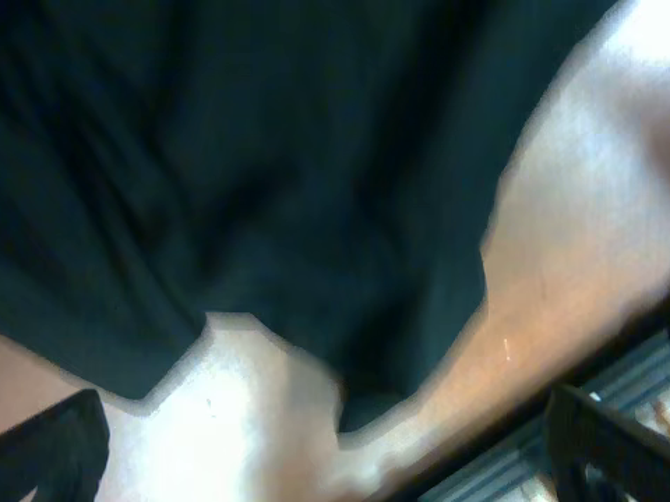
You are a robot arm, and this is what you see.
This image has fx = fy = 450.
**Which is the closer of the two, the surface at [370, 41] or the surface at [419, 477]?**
The surface at [370, 41]

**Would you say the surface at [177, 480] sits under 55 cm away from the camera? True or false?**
True

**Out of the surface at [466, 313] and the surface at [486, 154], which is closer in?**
The surface at [486, 154]

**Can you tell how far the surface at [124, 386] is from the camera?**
About 25.5 cm

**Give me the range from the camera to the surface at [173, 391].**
About 27.2 cm

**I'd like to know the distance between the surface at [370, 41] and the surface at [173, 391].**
About 22.3 cm

